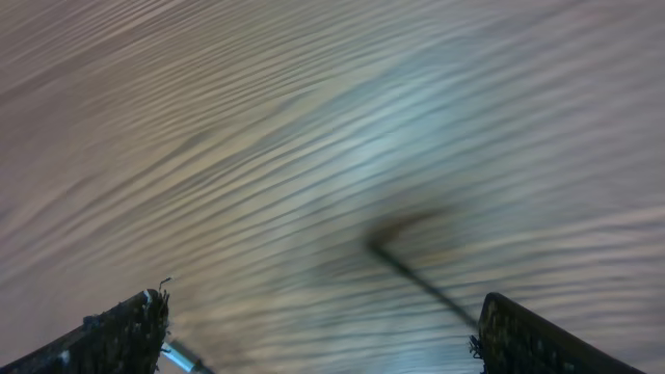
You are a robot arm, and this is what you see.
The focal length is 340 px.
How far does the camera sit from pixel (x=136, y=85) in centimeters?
~24.8 centimeters
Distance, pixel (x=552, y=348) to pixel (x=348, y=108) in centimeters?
~17.2 centimeters
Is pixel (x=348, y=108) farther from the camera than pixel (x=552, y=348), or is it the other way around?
pixel (x=348, y=108)
